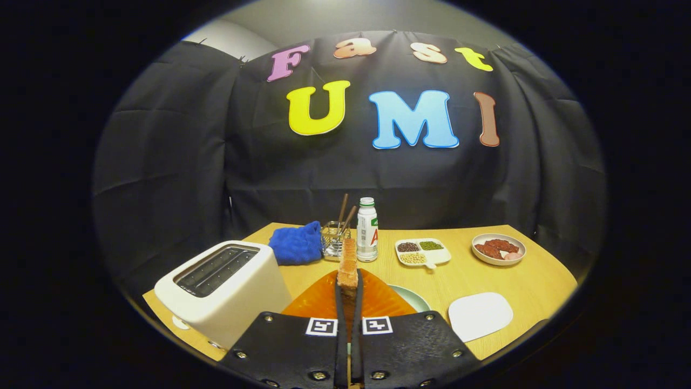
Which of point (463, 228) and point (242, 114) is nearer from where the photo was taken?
point (463, 228)

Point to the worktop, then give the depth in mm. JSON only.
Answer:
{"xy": [486, 273], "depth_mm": 333}

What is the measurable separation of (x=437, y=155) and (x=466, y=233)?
0.38m

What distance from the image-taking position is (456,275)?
0.36 metres

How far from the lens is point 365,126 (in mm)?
654

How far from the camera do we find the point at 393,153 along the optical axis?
65.0 centimetres

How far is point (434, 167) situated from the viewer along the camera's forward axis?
0.62m

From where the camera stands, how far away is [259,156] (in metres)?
0.77

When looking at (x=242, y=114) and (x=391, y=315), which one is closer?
(x=391, y=315)

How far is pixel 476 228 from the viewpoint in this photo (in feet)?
2.05

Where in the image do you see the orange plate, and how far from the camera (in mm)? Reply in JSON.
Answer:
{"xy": [318, 300], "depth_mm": 90}

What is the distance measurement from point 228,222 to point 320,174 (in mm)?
677

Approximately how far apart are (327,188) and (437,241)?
0.49 m

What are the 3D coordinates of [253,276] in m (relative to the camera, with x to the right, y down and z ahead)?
(-0.122, 0.108, 0.179)

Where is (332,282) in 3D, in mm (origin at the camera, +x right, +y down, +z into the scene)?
(-13, 67, 114)

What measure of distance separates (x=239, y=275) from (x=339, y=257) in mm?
341

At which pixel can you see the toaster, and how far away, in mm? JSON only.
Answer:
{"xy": [224, 289], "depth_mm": 133}

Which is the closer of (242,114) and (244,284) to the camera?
(244,284)

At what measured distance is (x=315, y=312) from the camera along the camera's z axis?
7.6 centimetres

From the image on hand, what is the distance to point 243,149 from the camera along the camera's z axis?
0.77 m
